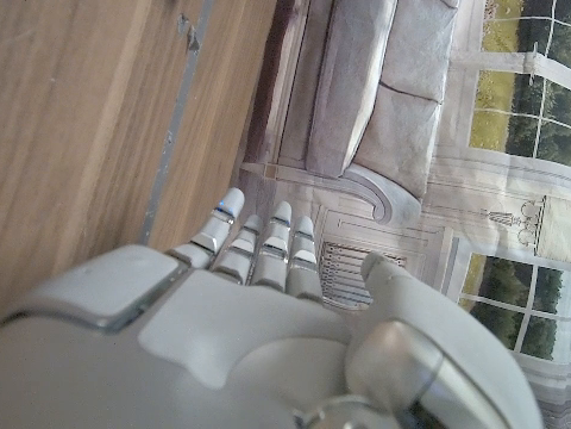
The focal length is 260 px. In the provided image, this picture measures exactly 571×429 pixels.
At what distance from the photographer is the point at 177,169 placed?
0.280 metres

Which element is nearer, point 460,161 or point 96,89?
point 96,89

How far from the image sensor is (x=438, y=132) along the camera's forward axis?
53.3 cm

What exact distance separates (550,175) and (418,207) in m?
0.259

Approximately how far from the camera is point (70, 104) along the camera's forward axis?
0.141 metres

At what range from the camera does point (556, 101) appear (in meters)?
0.505

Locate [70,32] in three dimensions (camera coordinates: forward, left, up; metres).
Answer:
(0.133, 0.099, 0.078)

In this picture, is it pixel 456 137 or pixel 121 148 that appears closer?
pixel 121 148

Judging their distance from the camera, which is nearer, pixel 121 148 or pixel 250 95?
pixel 121 148

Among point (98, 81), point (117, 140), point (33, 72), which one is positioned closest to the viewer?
point (33, 72)

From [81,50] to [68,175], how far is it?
0.058 metres

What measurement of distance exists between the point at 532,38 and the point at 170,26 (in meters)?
0.692

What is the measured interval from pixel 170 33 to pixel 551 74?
706 mm

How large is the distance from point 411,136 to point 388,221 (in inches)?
6.66

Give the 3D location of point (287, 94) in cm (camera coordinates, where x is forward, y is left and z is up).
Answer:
(51.9, -0.5, 21.2)

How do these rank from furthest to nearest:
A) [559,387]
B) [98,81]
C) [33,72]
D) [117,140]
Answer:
1. [559,387]
2. [117,140]
3. [98,81]
4. [33,72]

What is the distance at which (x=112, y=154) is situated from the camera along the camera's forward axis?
17.9 centimetres

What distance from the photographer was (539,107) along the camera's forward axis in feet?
1.641

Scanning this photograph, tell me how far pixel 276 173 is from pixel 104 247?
349 millimetres

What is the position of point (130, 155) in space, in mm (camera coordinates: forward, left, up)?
(198, 110, 38)

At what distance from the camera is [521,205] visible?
0.498 m

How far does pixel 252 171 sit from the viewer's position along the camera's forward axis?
1.701 ft

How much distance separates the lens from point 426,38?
21.36 inches
